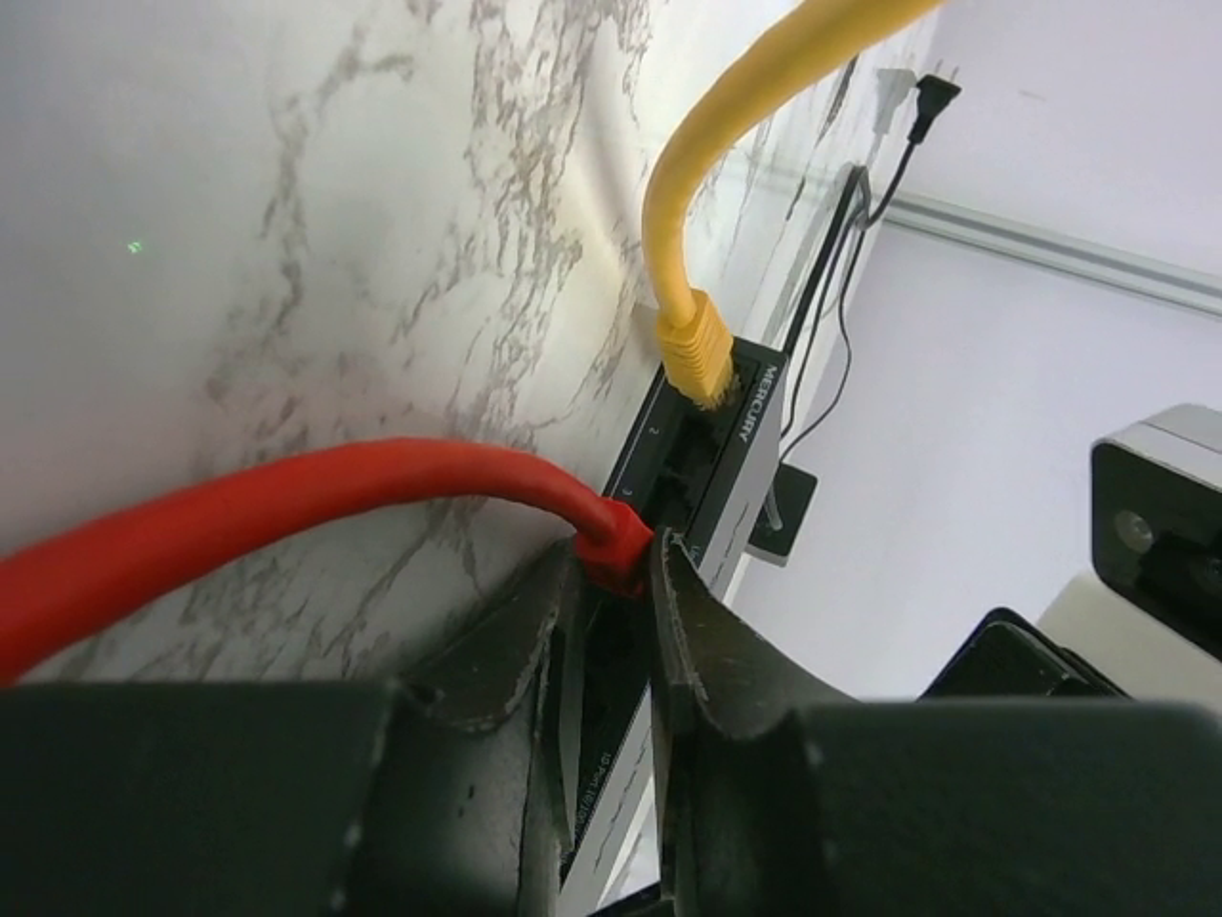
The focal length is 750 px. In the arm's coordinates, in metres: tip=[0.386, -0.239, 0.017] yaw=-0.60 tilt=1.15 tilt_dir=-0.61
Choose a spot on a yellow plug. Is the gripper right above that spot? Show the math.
Yellow plug: at (821, 33)
Going straight down, the gripper lands at: (573, 539)
Error right in the picture ≈ 0.007 m
Error up in the picture ≈ 0.097 m
Picture right, in the arm's axes = (cos(yaw), sin(yaw)) = (cos(-0.60), sin(-0.60)) = (0.825, -0.565)
Picture up, in the arm's axes = (-sin(yaw), cos(yaw)) = (0.565, 0.825)
Move = error right × picture right + error up × picture up = 0.007 × (0.825, -0.565) + 0.097 × (0.565, 0.825) = (0.061, 0.076) m
New position = tip + move = (0.386, -0.239) + (0.061, 0.076) = (0.447, -0.163) m
Length of the move = √(0.061² + 0.076²) = 0.097 m
Lined up (within 0.02 m)? 0.097 ≥ 0.02, so no
